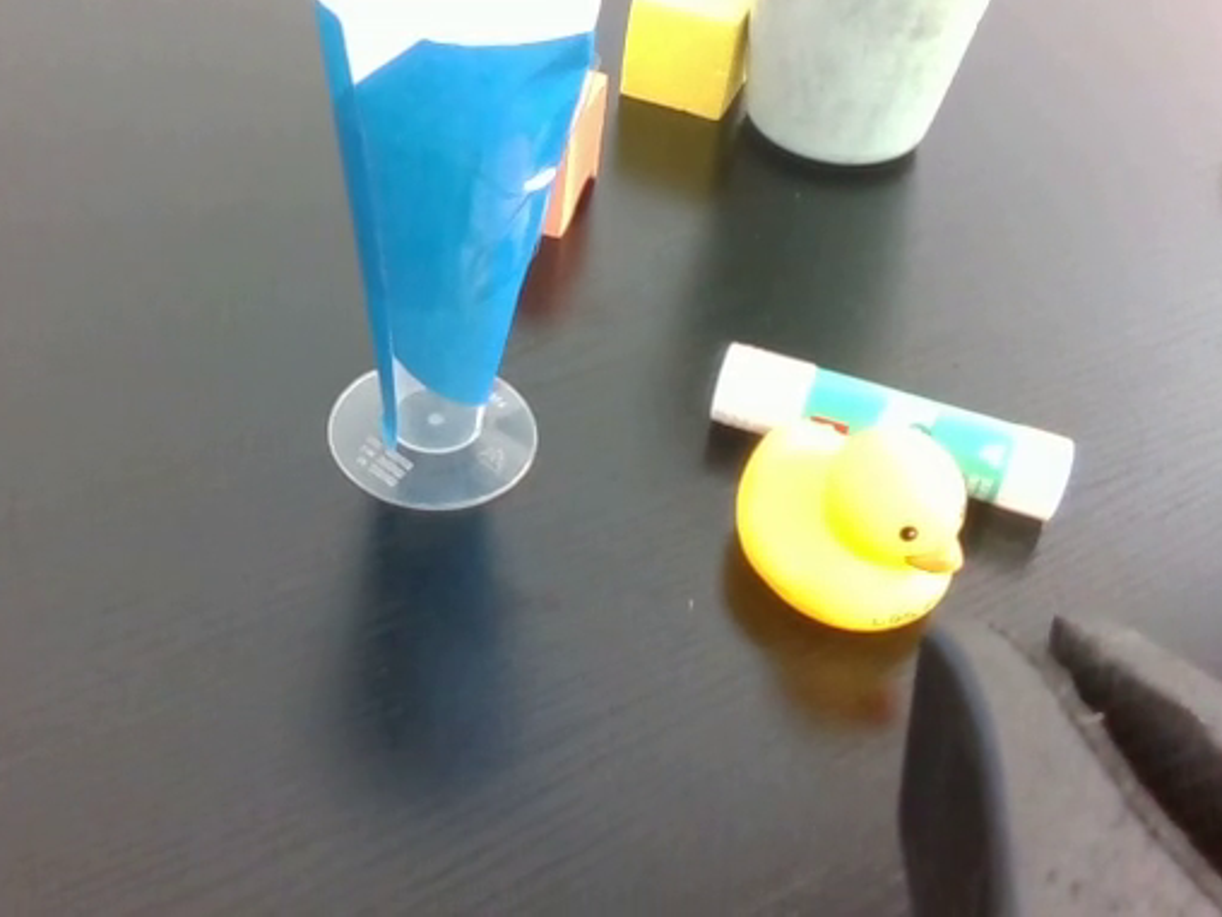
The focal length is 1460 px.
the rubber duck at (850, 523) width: 1.9 in
